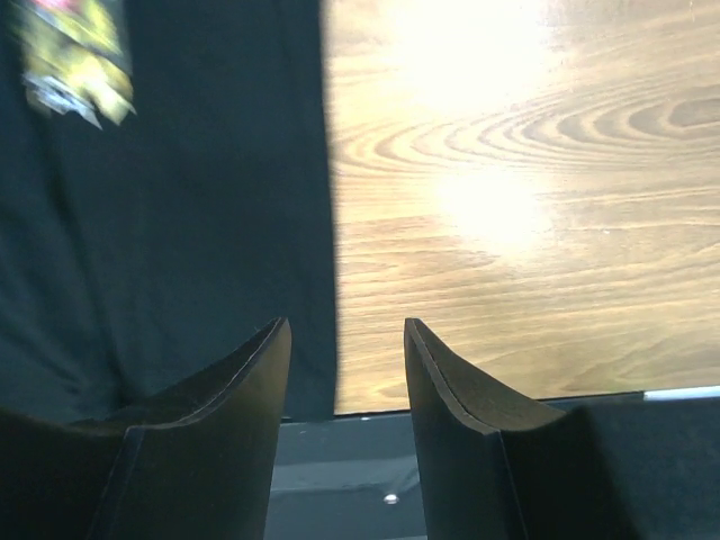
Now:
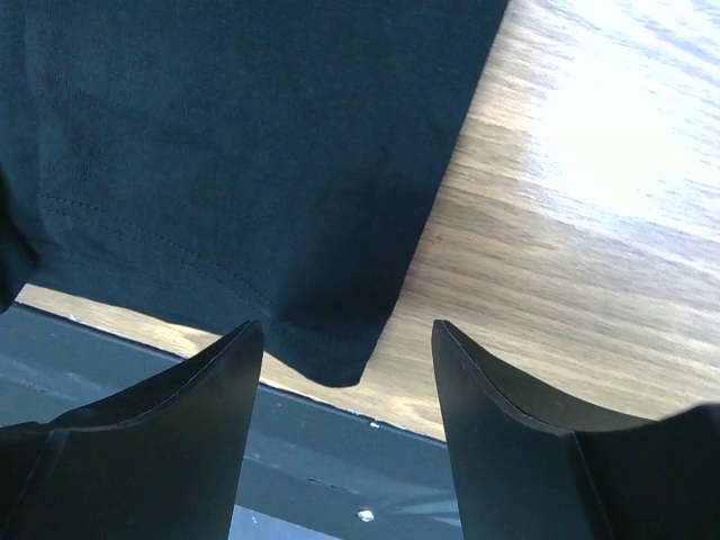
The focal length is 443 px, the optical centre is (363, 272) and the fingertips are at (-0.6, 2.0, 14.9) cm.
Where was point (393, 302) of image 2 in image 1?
[338, 325]
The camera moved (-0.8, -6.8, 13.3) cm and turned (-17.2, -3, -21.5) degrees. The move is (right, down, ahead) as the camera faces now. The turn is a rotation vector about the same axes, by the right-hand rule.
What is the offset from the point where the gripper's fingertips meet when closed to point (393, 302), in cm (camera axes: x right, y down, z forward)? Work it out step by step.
Same point in image 1: (338, 325)
Lens distortion: small
With the camera's turn undone = (338, 325) rotated by (17.2, 3, 21.5) degrees = (368, 185)
Parallax in y = 185 - 302 = -117 px
Pixels from centre = 185 - 272 = -87 px
Depth = (focal length · move down - pixels from centre · move ahead) / parallax = (443 · (-6.8) - (-87) · 13.3) / (-117) = (-3012.4 - (-1157.1)) / (-117) = -1855.3 / (-117) = 15.9 cm
Right of the camera = (x - centre x) · depth / focal length = (393 - 363) · 15.9 / 443 = 1.1 cm
Down from the camera = (y - centre y) · depth / focal length = (302 - 272) · 15.9 / 443 = 1.1 cm
Offset = (right, down, depth) - fingertips = (1.1, 1.1, 15.9) - (-0.6, 2.0, 14.9) = (1.7, -0.9, 1.0) cm
Between the fingers? maybe
